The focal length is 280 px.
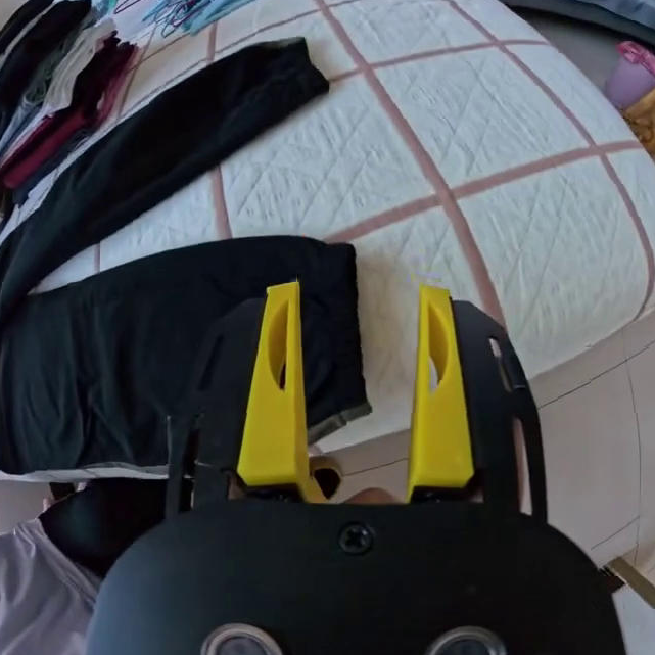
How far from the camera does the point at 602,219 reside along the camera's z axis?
160 mm

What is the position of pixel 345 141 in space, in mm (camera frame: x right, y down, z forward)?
(13, -166, 225)

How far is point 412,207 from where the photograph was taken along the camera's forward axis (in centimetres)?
20.2

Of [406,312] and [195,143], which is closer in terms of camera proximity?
[406,312]

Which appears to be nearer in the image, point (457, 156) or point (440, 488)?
point (440, 488)

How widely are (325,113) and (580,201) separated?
0.822 feet

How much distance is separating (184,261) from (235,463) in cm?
21.4

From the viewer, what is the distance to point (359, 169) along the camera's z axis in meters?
0.217

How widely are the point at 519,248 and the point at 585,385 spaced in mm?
825

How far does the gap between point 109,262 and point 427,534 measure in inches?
14.82

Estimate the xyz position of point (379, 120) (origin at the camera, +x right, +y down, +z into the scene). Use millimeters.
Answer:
(43, -192, 221)

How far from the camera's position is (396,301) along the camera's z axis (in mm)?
197

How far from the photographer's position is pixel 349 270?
186 mm

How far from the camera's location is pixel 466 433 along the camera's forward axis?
2.50 inches

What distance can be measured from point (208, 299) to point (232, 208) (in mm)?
86

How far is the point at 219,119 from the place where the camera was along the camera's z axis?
24.8 cm

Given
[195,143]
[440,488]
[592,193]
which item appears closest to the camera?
[440,488]

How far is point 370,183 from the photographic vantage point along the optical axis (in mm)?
213

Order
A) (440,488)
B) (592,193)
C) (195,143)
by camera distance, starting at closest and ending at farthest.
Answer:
(440,488), (592,193), (195,143)

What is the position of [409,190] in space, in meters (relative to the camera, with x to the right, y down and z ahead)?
(0.063, -0.109, 0.205)

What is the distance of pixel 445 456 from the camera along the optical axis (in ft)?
0.199

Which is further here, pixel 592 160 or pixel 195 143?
pixel 195 143

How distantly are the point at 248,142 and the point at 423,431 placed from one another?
29.7 cm
